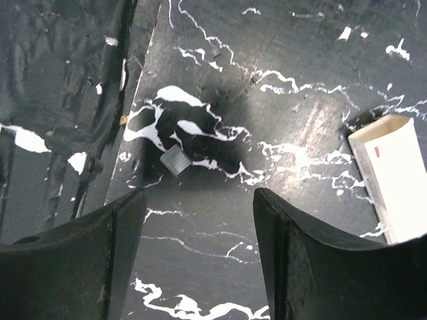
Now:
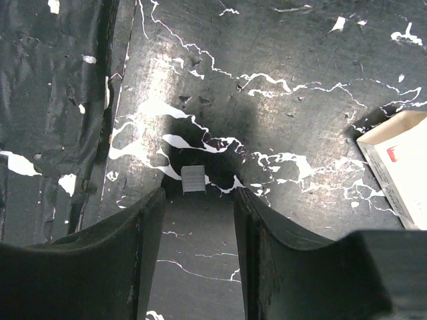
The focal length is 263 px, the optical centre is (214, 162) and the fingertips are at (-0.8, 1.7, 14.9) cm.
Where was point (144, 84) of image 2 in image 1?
[165, 71]
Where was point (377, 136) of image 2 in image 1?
[366, 135]
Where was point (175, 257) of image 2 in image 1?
[177, 235]
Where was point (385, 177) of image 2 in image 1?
[369, 170]
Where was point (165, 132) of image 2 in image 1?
[180, 118]
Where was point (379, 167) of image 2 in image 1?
[365, 161]
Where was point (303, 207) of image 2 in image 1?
[296, 193]
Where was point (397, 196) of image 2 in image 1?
[377, 187]
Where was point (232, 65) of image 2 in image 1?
[249, 60]
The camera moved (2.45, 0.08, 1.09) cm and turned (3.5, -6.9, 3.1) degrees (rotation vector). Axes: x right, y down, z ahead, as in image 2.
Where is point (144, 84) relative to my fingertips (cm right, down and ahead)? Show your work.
Same point in image 1: (165, 71)
Lens distortion: small
Corrected for the turn = (165, 71) rotated by (-3.5, 6.9, -3.1) degrees = (194, 92)
Shift in x = 194 - 144 = 50 px
Pixels from centre = 194 - 214 = -20 px
Depth = (focal length * move right - pixels from centre * move ahead) / shift = (263 * 2.45 - (-20) * 1.09) / 50 = (644.35 - (-21.8)) / 50 = 666.15 / 50 = 13.3 cm
Right of the camera = (x - centre x) * depth / focal length = (144 - 214) * 13.3 / 263 = -3.5 cm
Down from the camera = (y - centre y) * depth / focal length = (84 - 162) * 13.3 / 263 = -3.9 cm
From the fingertips = (right, down, depth) - fingertips = (-3.5, -3.9, 13.3) - (-0.8, 1.7, 14.9) = (-2.7, -5.6, -1.6) cm
Between the fingers? no
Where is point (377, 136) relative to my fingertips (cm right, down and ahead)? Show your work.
Same point in image 1: (366, 135)
Lens distortion: small
Corrected for the turn = (366, 135) rotated by (-3.5, 6.9, -3.1) degrees = (409, 140)
Shift in x = 409 - 377 = 32 px
Pixels from centre = 409 - 214 = 195 px
Depth = (focal length * move right - pixels from centre * move ahead) / shift = (263 * 2.45 - 195 * 1.09) / 32 = (644.35 - 212.55) / 32 = 431.8 / 32 = 13.5 cm
Right of the camera = (x - centre x) * depth / focal length = (377 - 214) * 13.5 / 263 = 8.4 cm
Down from the camera = (y - centre y) * depth / focal length = (136 - 162) * 13.5 / 263 = -1.3 cm
From the fingertips = (right, down, depth) - fingertips = (8.4, -1.3, 13.5) - (-0.8, 1.7, 14.9) = (9.2, -3.0, -1.4) cm
Between the fingers? no
